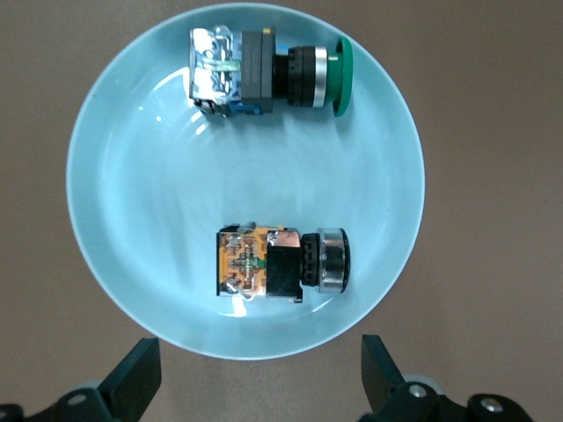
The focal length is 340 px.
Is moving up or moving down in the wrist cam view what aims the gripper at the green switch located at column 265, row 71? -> up
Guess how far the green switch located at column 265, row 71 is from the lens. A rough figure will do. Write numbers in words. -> one hundred fifty-nine millimetres
